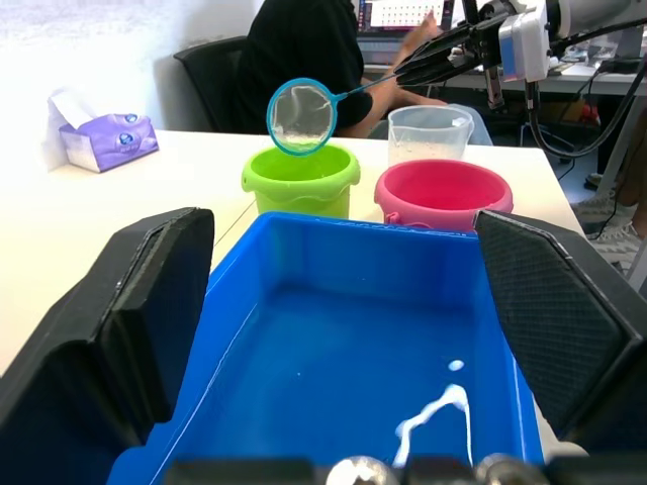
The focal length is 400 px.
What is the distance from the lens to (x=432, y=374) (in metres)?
0.267

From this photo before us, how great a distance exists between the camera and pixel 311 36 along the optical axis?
0.909 m

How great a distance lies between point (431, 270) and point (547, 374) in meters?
0.234

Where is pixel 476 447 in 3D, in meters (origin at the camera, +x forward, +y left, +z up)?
(0.219, -0.085, -0.113)

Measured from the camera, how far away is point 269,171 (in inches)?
16.47

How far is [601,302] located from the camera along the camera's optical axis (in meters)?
0.060

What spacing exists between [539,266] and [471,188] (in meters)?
0.324

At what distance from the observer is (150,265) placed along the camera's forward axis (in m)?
0.064

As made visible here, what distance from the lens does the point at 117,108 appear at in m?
0.824

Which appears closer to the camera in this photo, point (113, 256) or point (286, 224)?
point (113, 256)

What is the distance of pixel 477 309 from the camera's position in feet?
0.989

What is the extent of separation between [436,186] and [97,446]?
1.232 feet

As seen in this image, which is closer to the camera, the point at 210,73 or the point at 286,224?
the point at 286,224

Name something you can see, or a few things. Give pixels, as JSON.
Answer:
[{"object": "cup", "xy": [430, 134]}]

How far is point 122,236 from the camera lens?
0.231 feet

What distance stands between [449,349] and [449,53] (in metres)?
0.276

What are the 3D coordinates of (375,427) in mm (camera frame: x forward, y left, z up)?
(237, -31, -111)

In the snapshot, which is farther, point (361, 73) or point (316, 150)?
point (361, 73)
